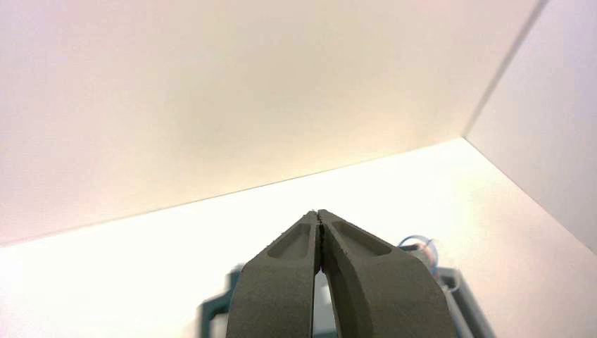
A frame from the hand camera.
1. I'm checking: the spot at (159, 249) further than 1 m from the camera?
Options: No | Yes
No
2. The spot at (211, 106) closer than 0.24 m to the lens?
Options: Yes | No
No
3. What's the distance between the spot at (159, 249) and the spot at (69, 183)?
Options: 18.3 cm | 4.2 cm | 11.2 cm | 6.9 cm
18.3 cm
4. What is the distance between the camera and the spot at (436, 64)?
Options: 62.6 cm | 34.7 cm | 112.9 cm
62.6 cm
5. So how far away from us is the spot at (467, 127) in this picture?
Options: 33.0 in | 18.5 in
33.0 in
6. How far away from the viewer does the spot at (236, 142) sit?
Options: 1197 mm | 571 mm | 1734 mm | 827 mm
571 mm
